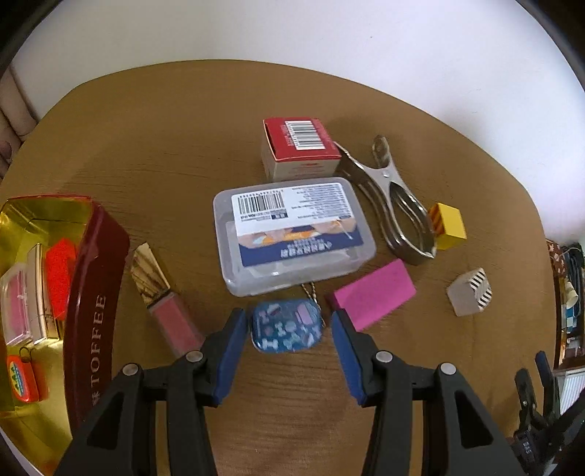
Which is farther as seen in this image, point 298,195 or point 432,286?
point 432,286

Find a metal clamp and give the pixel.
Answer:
(395,205)

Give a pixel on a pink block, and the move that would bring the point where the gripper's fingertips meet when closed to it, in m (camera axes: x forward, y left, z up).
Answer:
[375, 293], offset (0.011, -0.057, 0.006)

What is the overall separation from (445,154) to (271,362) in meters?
0.328

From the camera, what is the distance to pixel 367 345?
3.28 inches

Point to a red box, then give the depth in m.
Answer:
(300,148), 0.132 m

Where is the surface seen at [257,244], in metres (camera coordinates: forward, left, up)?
(0.117, 0.017, 0.003)

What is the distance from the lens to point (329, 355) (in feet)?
0.450

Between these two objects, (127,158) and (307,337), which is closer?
(307,337)

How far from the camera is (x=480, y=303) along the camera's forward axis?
5.25 inches

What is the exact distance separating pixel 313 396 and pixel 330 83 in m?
0.353

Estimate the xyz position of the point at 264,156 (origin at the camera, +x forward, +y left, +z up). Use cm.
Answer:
(15.7, 1.9, 7.0)

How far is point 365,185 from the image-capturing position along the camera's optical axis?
171mm

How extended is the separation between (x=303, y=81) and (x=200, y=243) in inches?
9.89

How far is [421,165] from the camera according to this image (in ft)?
0.713

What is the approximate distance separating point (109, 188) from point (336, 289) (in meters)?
0.215

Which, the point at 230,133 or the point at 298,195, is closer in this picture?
the point at 298,195

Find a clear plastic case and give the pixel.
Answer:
[293, 234]

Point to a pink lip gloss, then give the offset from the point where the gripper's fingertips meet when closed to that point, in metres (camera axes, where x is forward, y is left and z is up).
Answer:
(165, 300), offset (-0.017, 0.072, 0.006)

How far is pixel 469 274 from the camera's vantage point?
15.7 centimetres

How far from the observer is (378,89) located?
27.0 centimetres

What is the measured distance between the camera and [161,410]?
0.348ft

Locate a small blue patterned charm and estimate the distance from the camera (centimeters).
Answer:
(287, 330), 10.6 centimeters
